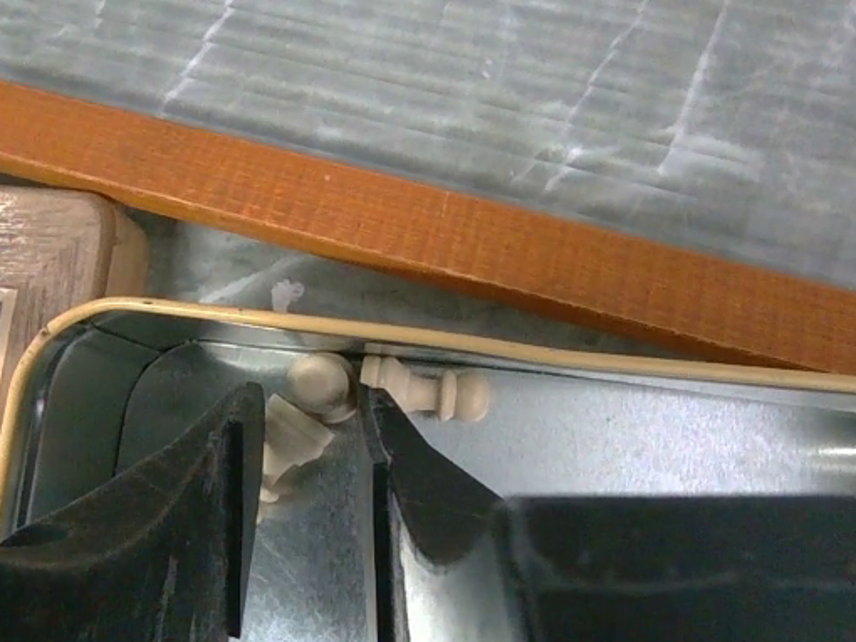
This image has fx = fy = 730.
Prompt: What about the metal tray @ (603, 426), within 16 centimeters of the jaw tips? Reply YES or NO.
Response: YES

